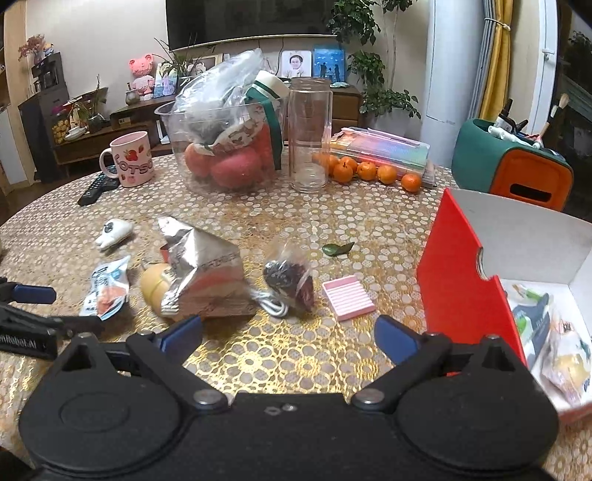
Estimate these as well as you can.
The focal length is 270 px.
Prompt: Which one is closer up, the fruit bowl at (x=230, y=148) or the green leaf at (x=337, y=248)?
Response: The green leaf.

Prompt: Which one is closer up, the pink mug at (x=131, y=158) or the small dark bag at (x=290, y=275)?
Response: The small dark bag.

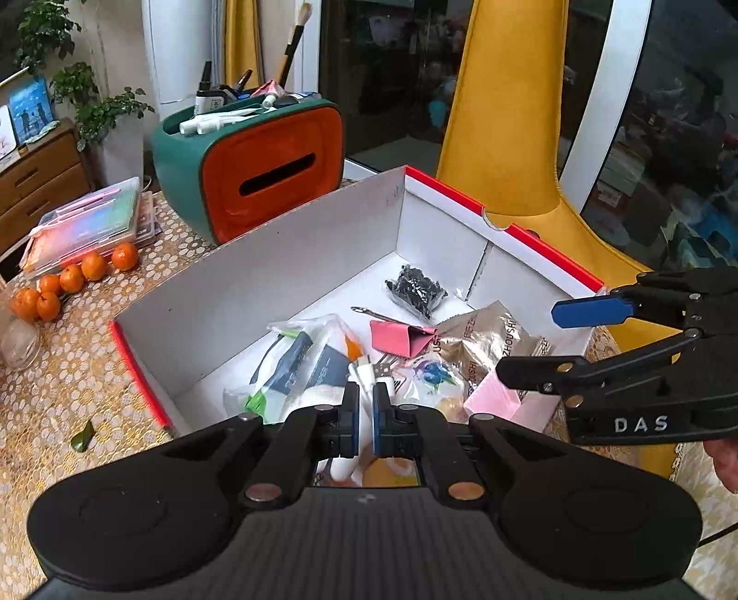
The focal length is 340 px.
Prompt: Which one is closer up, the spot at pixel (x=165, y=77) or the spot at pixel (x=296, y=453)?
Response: The spot at pixel (x=296, y=453).

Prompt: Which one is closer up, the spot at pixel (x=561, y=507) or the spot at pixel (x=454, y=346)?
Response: The spot at pixel (x=561, y=507).

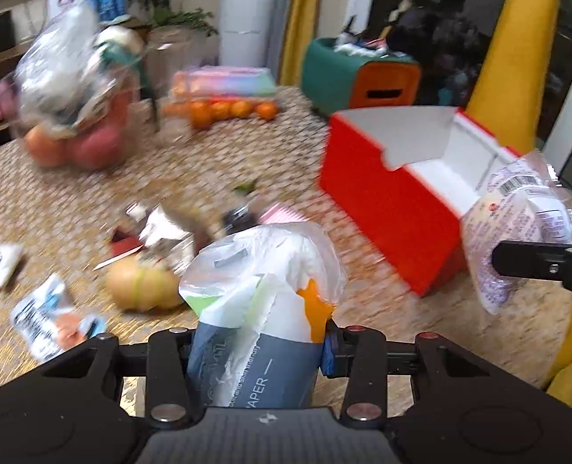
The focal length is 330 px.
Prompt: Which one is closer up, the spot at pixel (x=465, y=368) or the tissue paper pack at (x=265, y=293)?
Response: The spot at pixel (x=465, y=368).

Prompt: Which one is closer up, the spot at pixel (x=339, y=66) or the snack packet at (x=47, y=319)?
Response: The snack packet at (x=47, y=319).

